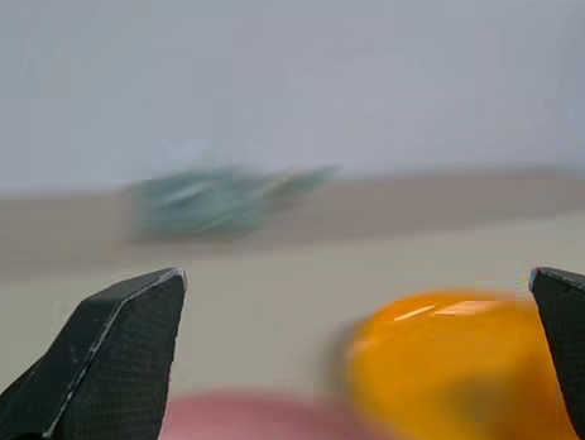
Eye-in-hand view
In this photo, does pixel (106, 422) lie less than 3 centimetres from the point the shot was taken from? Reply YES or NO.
NO
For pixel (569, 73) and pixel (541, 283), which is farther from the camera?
pixel (569, 73)
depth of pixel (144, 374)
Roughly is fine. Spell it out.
eight centimetres
